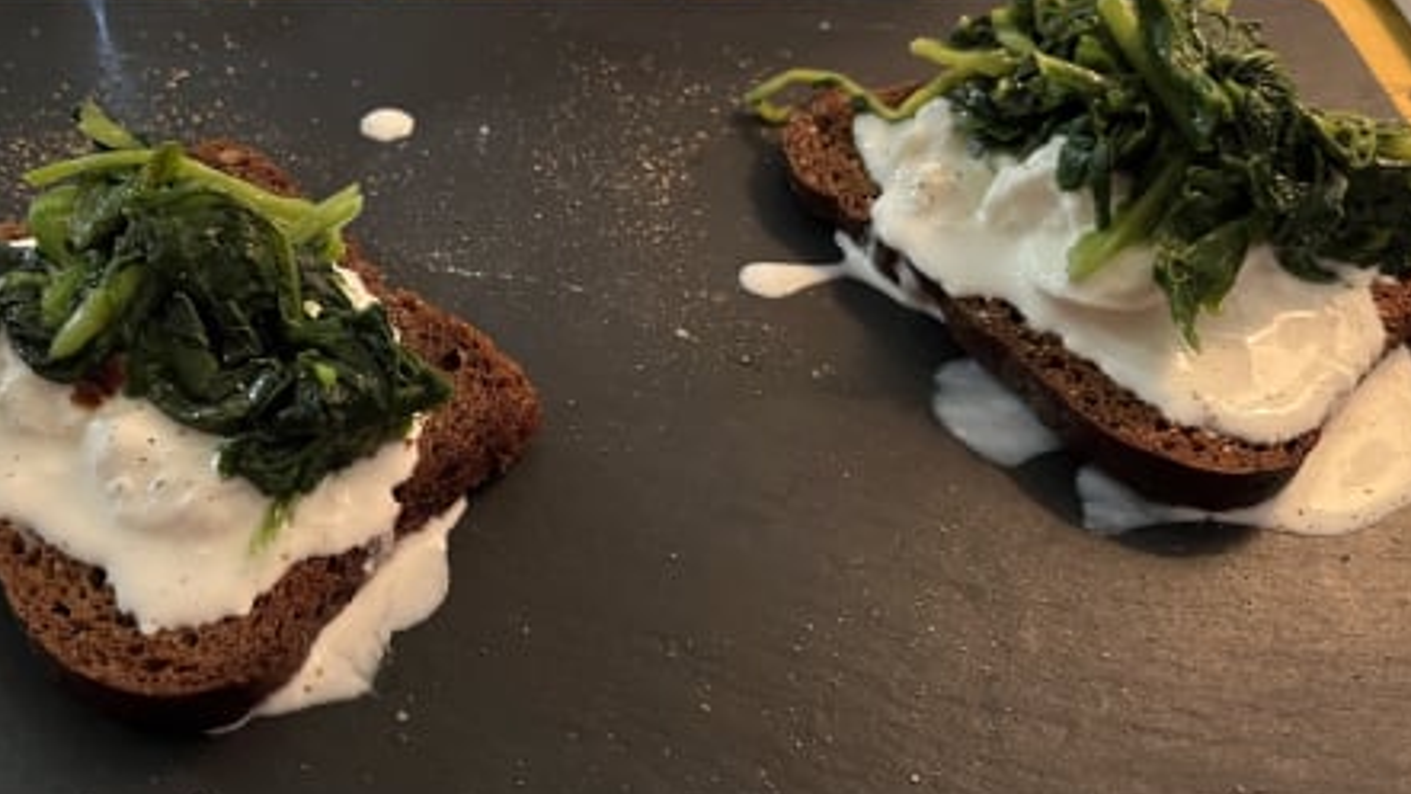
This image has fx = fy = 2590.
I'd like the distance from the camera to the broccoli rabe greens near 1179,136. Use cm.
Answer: about 40.5 centimeters
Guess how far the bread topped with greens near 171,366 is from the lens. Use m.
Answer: about 0.374 meters
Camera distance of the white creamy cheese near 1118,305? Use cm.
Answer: about 40.1 centimeters
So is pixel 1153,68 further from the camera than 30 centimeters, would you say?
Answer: yes
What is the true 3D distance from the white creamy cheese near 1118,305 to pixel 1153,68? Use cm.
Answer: about 3.8 centimeters
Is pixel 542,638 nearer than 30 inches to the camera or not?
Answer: yes
